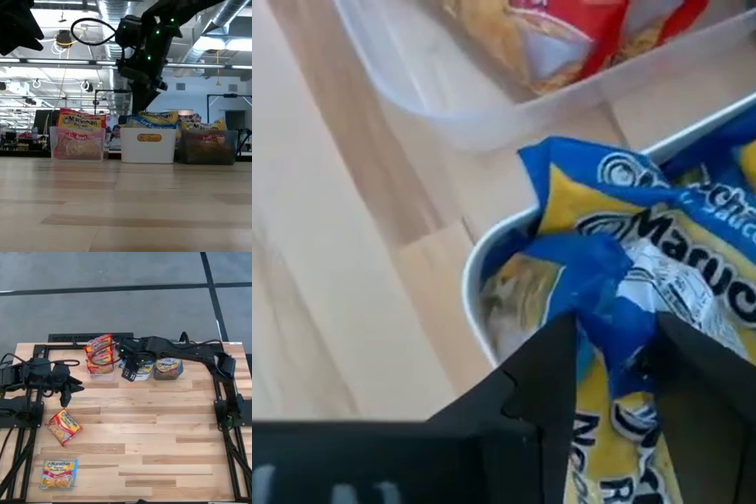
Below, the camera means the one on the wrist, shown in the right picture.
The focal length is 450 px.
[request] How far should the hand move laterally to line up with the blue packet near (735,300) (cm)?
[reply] right: 3.8 cm
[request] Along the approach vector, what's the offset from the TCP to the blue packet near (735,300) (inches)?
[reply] 0.9 in
